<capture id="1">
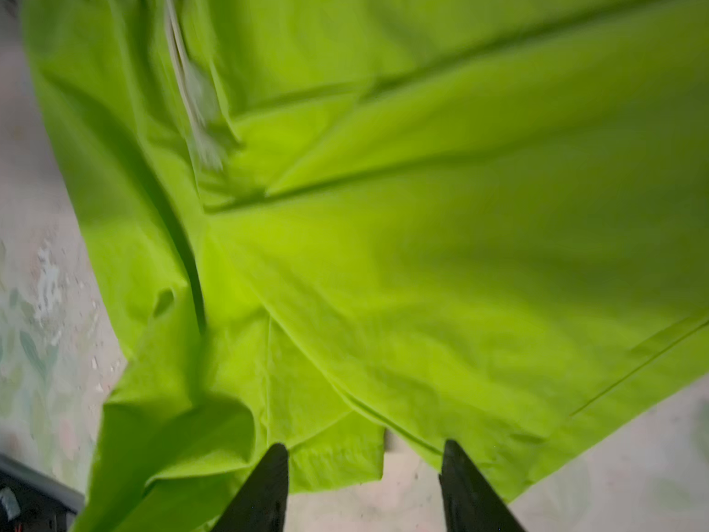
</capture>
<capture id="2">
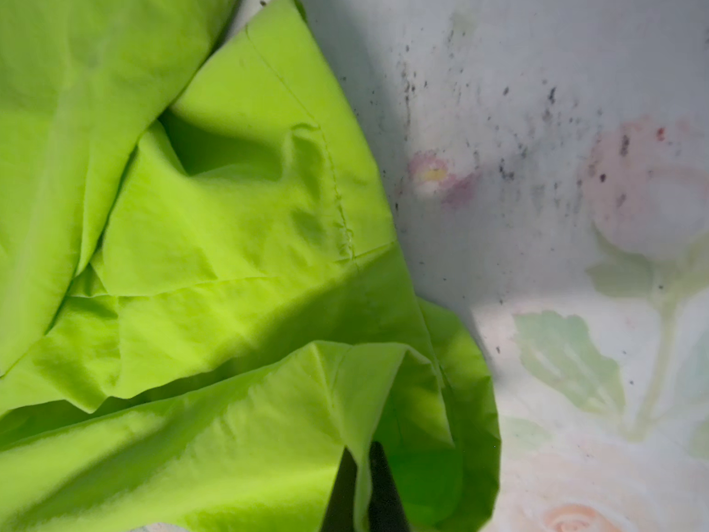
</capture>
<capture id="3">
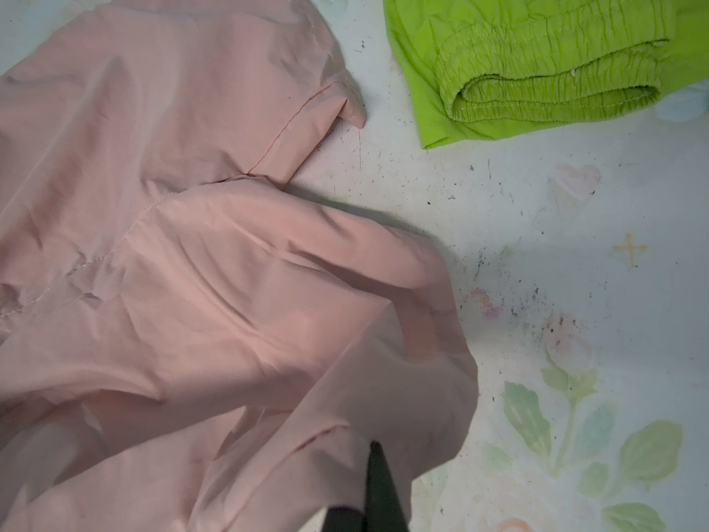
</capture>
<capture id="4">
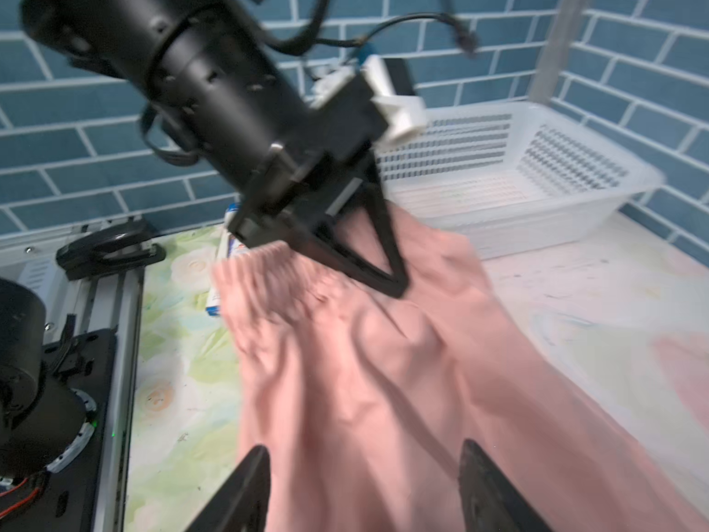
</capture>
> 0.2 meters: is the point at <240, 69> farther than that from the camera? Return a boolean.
false
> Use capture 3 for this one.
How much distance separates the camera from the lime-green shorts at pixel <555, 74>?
Somewhere near 0.261 meters.
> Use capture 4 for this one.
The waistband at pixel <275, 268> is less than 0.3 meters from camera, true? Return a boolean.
true
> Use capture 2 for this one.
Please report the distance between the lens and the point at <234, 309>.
0.143 meters or so.
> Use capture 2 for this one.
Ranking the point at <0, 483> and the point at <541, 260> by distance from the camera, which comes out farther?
Looks like the point at <0, 483>.
